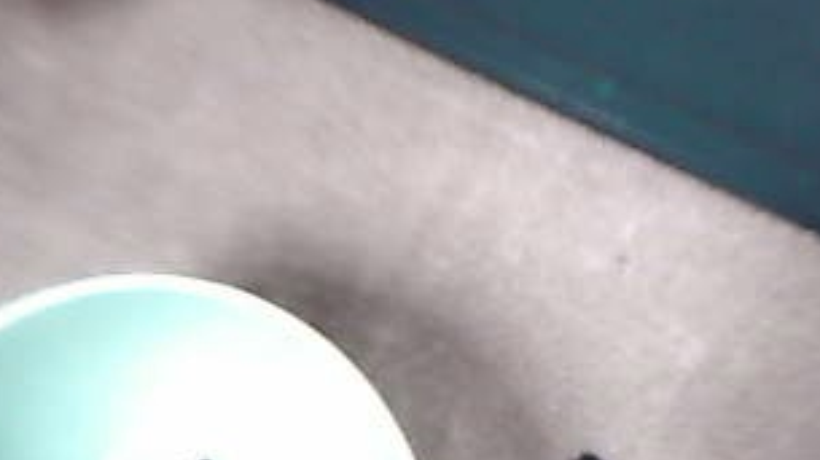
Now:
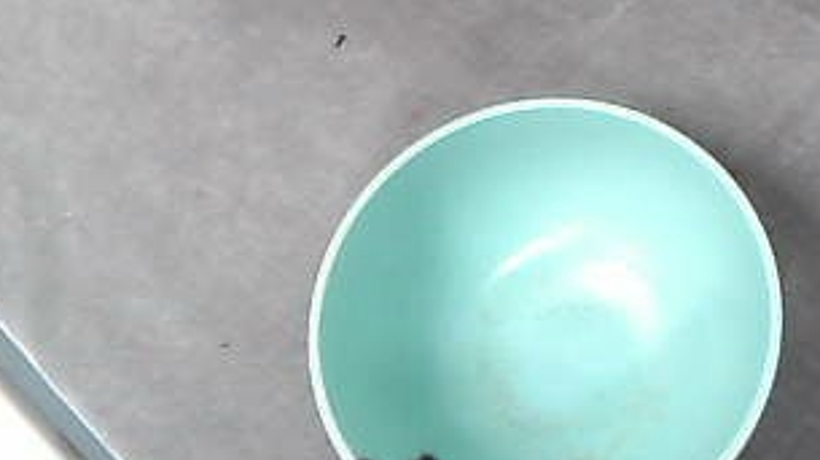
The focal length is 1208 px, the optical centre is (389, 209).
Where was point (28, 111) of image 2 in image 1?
out of view
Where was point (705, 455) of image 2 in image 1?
out of view
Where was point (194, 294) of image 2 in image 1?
out of view
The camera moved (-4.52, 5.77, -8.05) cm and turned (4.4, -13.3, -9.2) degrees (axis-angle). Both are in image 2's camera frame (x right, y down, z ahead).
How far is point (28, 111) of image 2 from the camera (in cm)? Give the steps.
Same point in image 1: out of view, so can't triangulate
Depth ≈ 45.1 cm
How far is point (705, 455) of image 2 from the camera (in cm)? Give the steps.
Same point in image 1: out of view, so can't triangulate
Depth ≈ 29.1 cm
